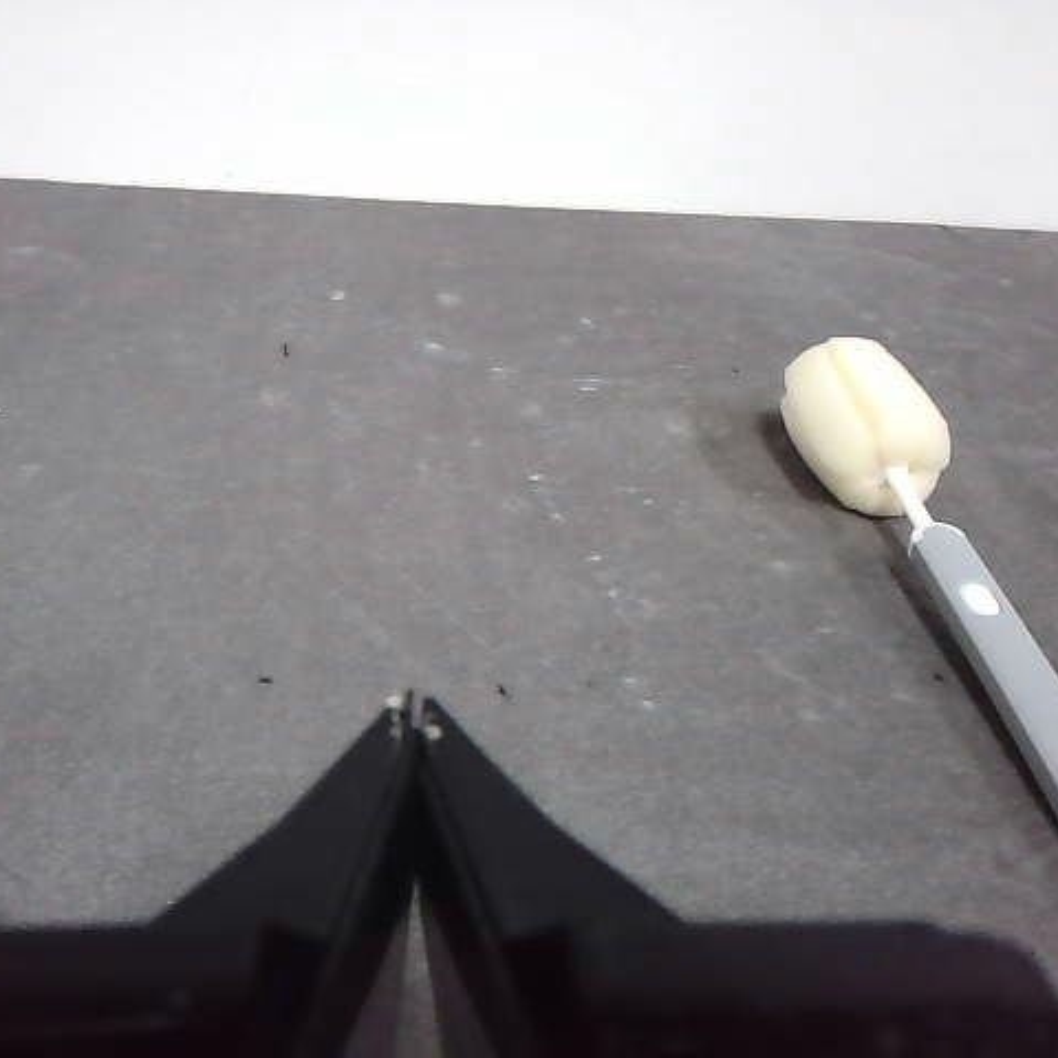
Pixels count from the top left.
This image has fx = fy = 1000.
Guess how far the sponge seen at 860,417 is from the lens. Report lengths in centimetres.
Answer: 39.6 centimetres.
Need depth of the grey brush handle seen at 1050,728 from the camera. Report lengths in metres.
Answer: 0.290 metres.
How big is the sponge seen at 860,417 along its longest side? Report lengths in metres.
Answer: 0.080 metres.
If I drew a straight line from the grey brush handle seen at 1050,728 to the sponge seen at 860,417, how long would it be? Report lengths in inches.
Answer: 5.8 inches.
